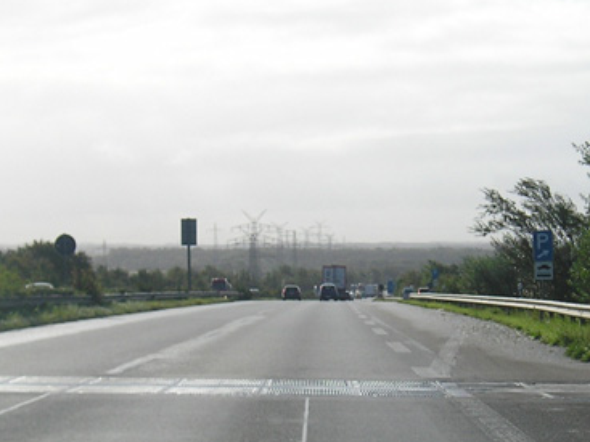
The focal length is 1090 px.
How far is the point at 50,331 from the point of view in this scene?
1124 inches

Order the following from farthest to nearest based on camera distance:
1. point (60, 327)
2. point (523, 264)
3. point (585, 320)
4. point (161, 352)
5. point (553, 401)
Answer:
point (523, 264) → point (60, 327) → point (585, 320) → point (161, 352) → point (553, 401)

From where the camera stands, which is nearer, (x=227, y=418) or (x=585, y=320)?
(x=227, y=418)

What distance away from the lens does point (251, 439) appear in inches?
405

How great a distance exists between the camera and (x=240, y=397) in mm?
13571

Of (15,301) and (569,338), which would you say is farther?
(15,301)

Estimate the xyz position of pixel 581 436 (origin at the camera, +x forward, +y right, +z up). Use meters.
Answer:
(10.32, 2.76, -2.08)

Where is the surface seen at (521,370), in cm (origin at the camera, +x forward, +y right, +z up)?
(1733, 366, -242)

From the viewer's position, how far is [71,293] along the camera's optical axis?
45928 mm

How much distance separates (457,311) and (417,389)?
31798mm

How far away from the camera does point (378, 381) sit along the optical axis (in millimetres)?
15551

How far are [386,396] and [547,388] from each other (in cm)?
249

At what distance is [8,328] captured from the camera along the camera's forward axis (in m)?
29.5

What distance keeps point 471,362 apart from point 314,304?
1822 inches

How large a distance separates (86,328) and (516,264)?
30306mm

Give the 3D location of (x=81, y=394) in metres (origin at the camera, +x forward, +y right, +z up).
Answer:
(13.91, -2.67, -2.18)

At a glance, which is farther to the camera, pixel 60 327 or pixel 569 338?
pixel 60 327

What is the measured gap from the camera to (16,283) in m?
44.6

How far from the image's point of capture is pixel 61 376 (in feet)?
52.9

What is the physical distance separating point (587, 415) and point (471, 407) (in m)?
1.37

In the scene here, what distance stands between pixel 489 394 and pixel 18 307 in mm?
27440

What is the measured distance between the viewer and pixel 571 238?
5678cm

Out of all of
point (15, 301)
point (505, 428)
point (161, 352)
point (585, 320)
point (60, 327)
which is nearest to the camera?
point (505, 428)
